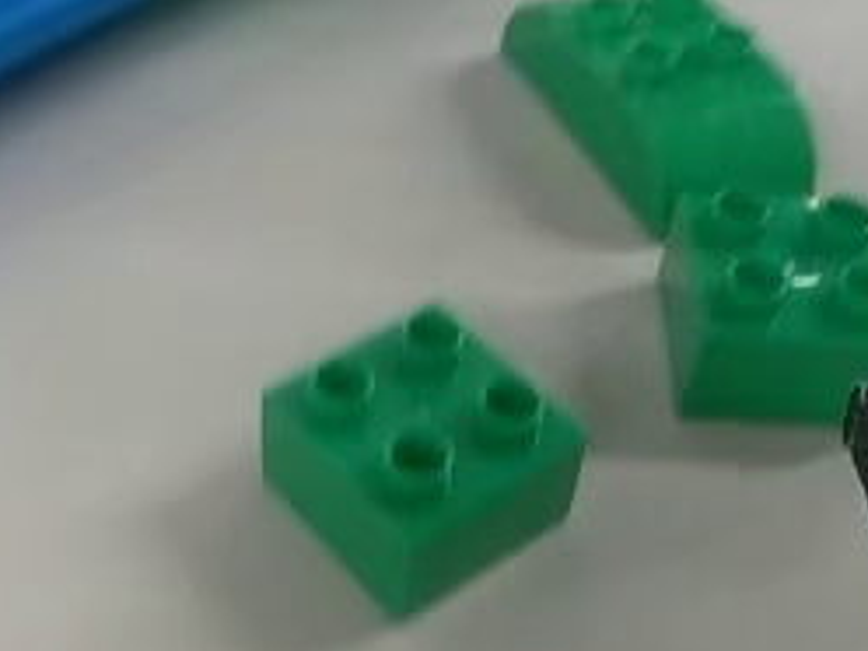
**The green block at pixel 418,453 width? I need it in millimeters. A rough figure will do.**
about 34 mm

**Camera distance of the green four-studded brick at pixel 792,313? I need it in millimeters. A rough figure will do.**
about 202 mm

